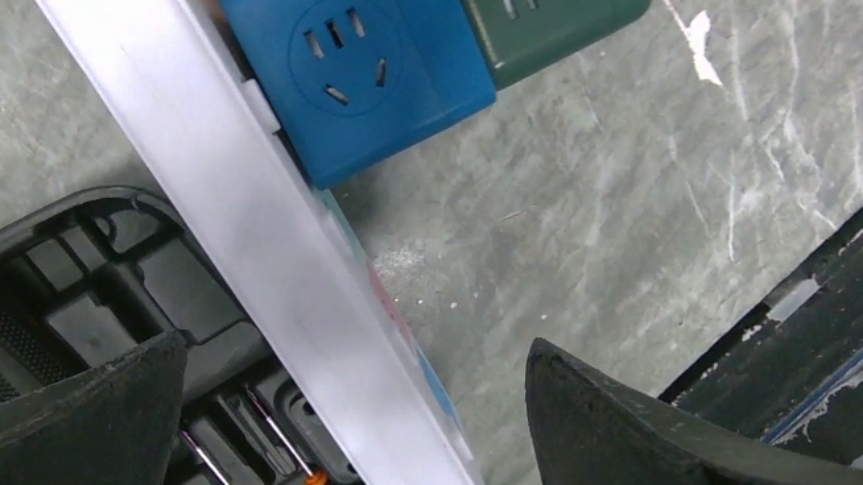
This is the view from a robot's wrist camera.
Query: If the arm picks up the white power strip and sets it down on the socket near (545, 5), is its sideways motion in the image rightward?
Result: yes
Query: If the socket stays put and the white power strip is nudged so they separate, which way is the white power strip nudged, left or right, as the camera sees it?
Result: left
